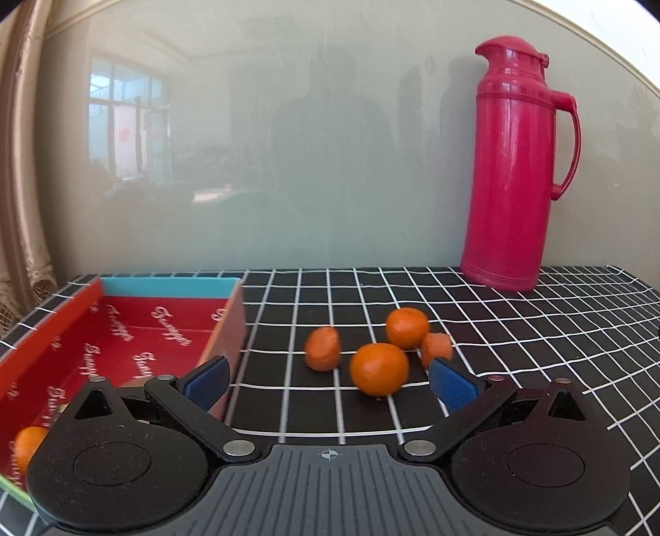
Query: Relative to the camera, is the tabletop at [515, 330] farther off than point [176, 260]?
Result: No.
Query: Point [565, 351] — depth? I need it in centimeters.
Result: Close to 25.5 cm.
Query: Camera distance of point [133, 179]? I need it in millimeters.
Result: Maybe 419 mm.
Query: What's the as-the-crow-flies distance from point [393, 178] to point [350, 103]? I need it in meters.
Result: They're about 0.134 m apart.
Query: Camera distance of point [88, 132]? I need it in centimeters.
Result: Around 37.3 cm.
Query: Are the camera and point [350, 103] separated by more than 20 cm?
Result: Yes.
